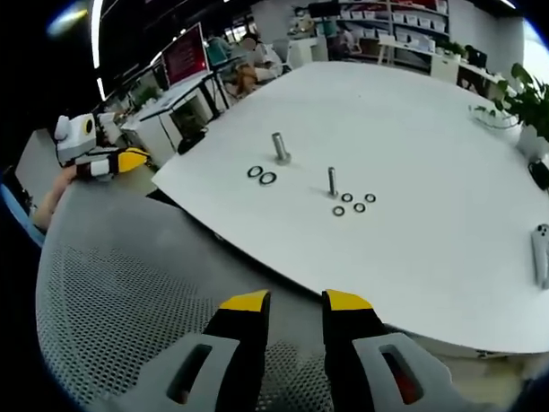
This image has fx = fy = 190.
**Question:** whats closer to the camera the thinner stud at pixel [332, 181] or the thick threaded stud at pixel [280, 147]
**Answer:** The thinner stud is nearer the lens.

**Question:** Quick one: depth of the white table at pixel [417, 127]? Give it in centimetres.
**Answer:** It's 35.4 cm away.

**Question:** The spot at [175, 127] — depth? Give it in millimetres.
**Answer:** Looks like 1894 mm.

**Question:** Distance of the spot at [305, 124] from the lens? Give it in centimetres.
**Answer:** Somewhere near 46.5 cm.

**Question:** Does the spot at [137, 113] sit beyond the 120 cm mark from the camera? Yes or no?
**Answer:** yes

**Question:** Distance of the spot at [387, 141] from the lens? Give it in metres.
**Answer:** It's roughly 0.349 m from the lens.

